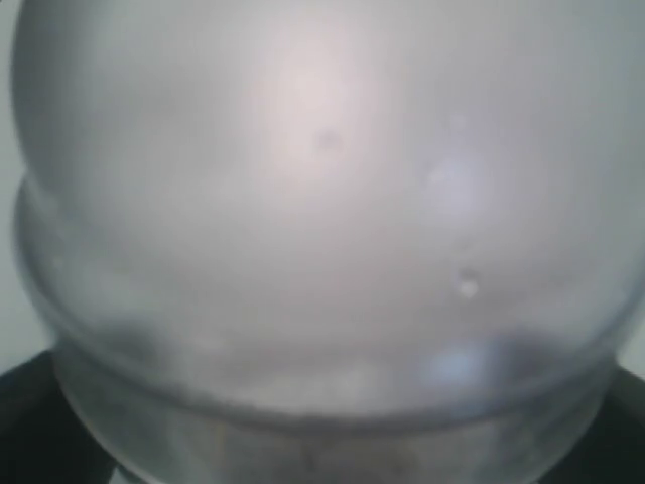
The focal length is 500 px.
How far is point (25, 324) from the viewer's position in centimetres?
23.4

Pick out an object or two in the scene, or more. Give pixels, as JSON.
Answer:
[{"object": "foggy lid", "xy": [323, 202]}]
